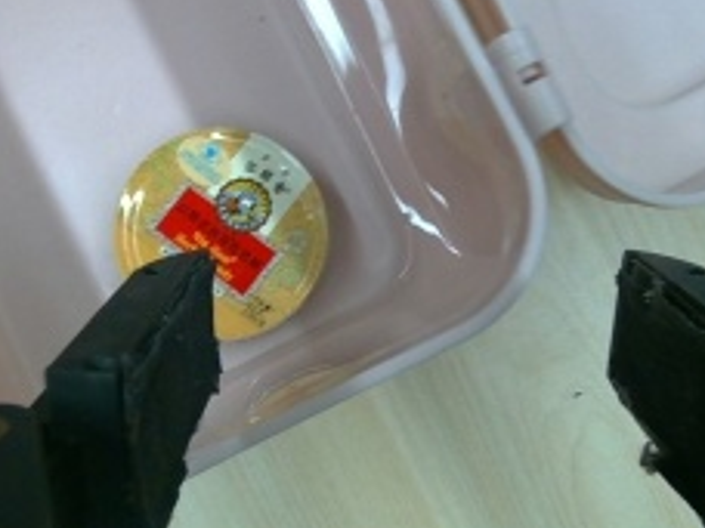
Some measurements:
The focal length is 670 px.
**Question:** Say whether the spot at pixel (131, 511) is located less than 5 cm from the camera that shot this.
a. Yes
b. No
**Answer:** b

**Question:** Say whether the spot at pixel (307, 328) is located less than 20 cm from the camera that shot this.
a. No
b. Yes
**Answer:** a

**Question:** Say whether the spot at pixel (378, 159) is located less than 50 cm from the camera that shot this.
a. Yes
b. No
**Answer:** a

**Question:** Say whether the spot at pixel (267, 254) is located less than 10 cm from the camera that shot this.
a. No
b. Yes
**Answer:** a

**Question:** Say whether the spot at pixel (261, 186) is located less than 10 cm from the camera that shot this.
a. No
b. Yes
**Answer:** a

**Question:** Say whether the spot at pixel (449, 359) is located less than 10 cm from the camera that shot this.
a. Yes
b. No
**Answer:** b

